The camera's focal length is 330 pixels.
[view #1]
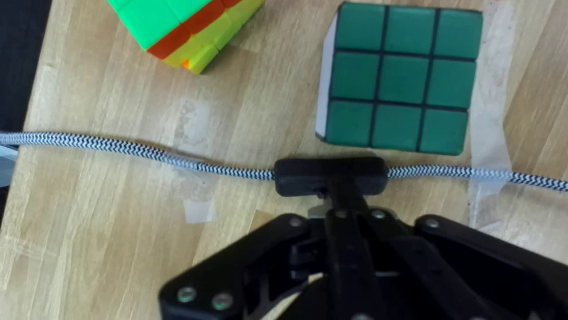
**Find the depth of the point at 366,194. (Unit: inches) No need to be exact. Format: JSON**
{"estimate_in": 7}

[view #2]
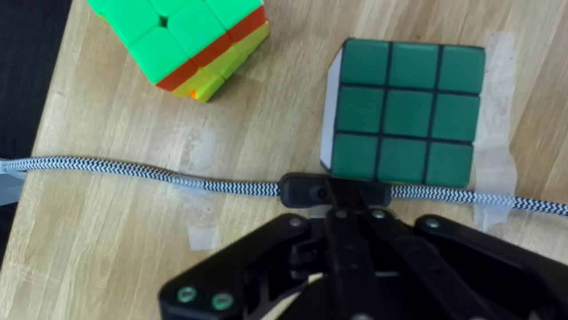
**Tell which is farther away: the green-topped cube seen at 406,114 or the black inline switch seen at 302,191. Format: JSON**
{"estimate": "black inline switch"}

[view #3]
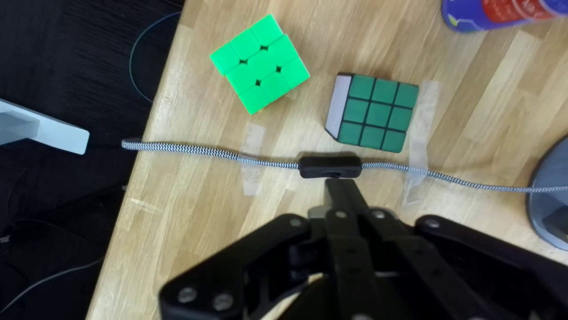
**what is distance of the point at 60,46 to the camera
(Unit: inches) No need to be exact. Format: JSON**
{"estimate_in": 37}

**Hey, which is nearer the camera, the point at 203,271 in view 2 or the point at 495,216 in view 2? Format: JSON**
{"estimate": "point at 203,271 in view 2"}

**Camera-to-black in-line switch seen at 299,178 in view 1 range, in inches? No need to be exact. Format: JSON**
{"estimate_in": 7}

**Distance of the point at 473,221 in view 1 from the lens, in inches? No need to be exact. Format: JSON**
{"estimate_in": 7}

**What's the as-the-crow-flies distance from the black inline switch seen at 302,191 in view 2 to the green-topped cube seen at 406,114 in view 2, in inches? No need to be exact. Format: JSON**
{"estimate_in": 3}

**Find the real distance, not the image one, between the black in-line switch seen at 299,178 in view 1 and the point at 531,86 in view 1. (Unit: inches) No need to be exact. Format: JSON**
{"estimate_in": 5}

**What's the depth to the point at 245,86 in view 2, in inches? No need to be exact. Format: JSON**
{"estimate_in": 7}

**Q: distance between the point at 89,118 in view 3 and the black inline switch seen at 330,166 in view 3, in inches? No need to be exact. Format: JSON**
{"estimate_in": 38}

